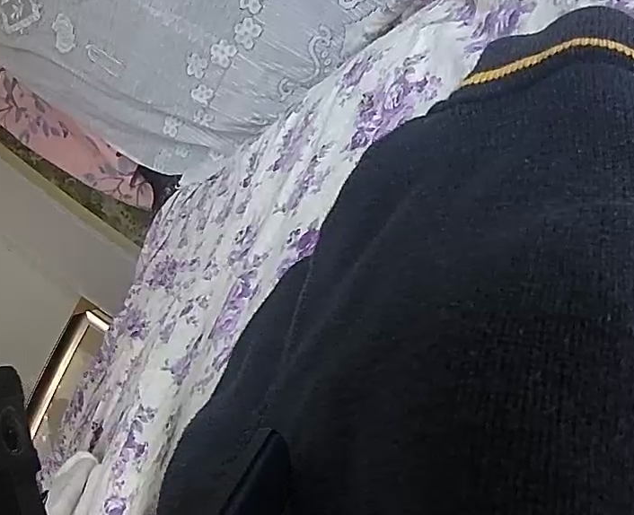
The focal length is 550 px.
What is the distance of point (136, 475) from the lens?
0.351 metres

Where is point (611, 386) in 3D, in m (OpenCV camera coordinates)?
(0.044, 0.020, 0.073)

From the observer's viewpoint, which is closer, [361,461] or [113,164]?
[361,461]

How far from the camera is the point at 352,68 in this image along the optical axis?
411 millimetres

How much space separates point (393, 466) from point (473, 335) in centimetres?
2.5

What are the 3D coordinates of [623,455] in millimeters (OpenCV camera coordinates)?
(43, 29, 67)

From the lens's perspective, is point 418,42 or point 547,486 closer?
point 547,486

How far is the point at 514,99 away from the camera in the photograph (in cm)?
13.8

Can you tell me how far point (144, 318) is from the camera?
774 mm

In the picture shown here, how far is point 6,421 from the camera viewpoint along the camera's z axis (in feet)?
0.580

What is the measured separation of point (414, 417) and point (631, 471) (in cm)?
3.5

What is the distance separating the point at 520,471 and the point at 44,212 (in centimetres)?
177.7

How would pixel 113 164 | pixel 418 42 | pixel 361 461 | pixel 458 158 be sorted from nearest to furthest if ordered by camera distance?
pixel 361 461, pixel 458 158, pixel 418 42, pixel 113 164

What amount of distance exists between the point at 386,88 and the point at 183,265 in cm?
44.9

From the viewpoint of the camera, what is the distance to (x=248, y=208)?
480mm

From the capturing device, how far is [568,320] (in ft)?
0.264

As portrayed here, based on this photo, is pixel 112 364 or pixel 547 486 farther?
pixel 112 364

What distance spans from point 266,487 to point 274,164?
40.2 cm

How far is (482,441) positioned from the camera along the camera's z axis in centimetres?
7.4

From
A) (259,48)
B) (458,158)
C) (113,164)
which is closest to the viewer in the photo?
(458,158)

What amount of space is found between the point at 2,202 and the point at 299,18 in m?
1.345

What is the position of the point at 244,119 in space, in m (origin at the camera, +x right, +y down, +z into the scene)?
(-0.114, -0.203, 0.806)

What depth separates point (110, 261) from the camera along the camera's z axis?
5.530 ft
